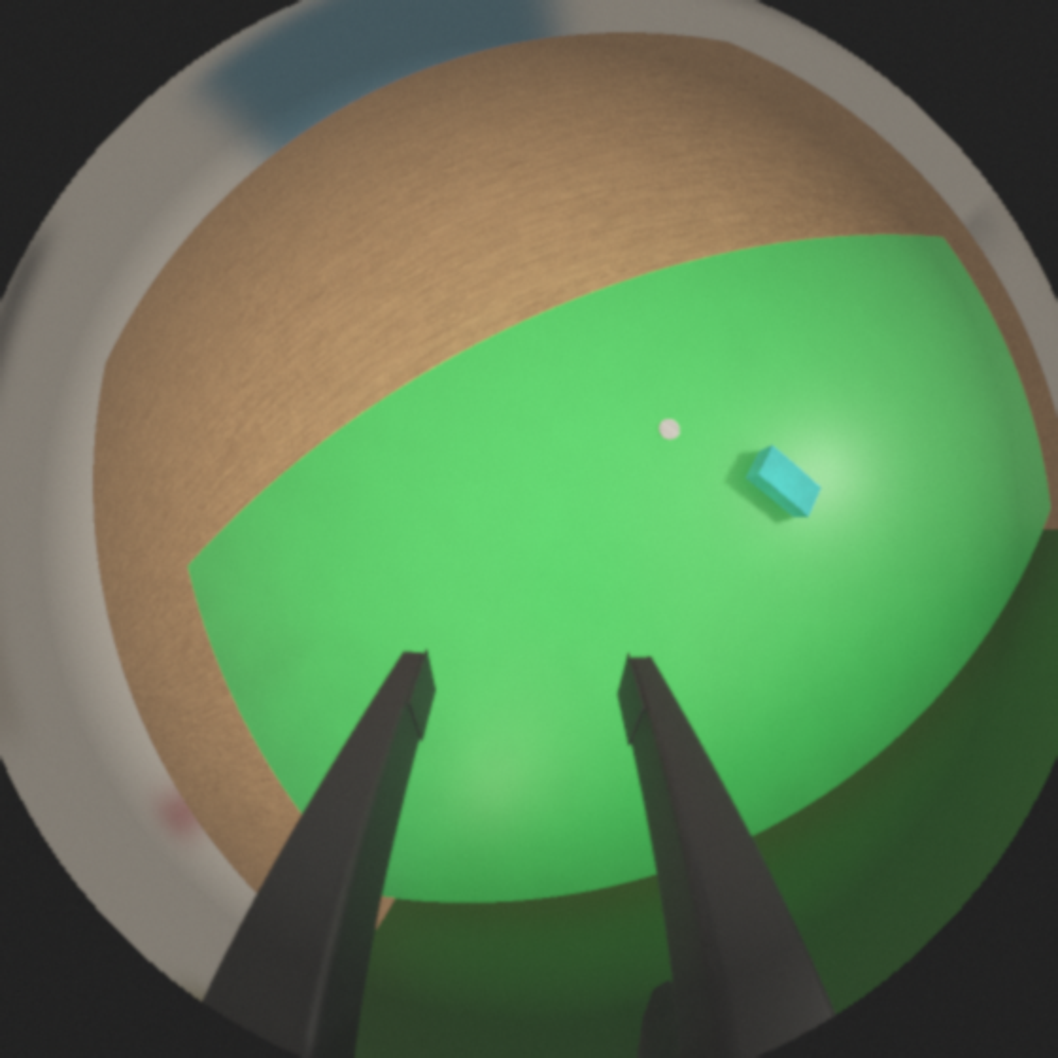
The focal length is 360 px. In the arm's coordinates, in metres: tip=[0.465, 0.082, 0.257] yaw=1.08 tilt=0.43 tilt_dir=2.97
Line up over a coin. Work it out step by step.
Coin: at (669, 429)
Spot straight below the gripper: (566, 571)
Error right in the image ≈ 0.098 m
Error up in the image ≈ 0.136 m
Image right, in the arm's axes = (cos(yaw), sin(yaw)) = (cos(1.08), sin(1.08)) = (0.471, 0.882)
Image up, in the arm's axes = (-sin(yaw), cos(yaw)) = (-0.882, 0.471)
Move = error right · image right + error up · image up = 0.098 · (0.471, 0.882) + 0.136 · (-0.882, 0.471) = (-0.074, 0.150) m
Goal = tip + move = (0.465, 0.082) + (-0.074, 0.150) = (0.391, 0.232) m
Length of the move = √((-0.074)² + 0.150²) = 0.167 m
Lined up before moving (within 0.02 m)? 0.167 ≥ 0.02, so no
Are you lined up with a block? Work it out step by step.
Block: at (784, 482)
Spot straight below the gripper: (566, 571)
Error right in the image ≈ 0.209 m
Error up in the image ≈ 0.087 m
Image right, in the arm's axes = (cos(yaw), sin(yaw)) = (cos(1.08), sin(1.08)) = (0.471, 0.882)
Image up, in the arm's axes = (-sin(yaw), cos(yaw)) = (-0.882, 0.471)
Move = error right · image right + error up · image up = 0.209 · (0.471, 0.882) + 0.087 · (-0.882, 0.471) = (0.022, 0.225) m
Goal = tip + move = (0.465, 0.082) + (0.022, 0.225) = (0.487, 0.307) m
Length of the move = √(0.022² + 0.225²) = 0.226 m
Lined up (within 0.02 m)? 0.226 ≥ 0.02, so no
